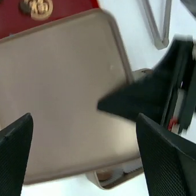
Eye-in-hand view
Prompt: side-to-side offset of the tan lid at (55, 92) from fingertips
(in cm) Use a full sentence.
Response: The horizontal offset in the image from the tool tip to the tan lid at (55, 92) is 3.9 cm left.

Prompt: Compute the depth of the tan lid at (55, 92) in camera coordinates. (in cm) Use a full sentence.
Response: From the look of it, the tan lid at (55, 92) is 28.3 cm from the camera.

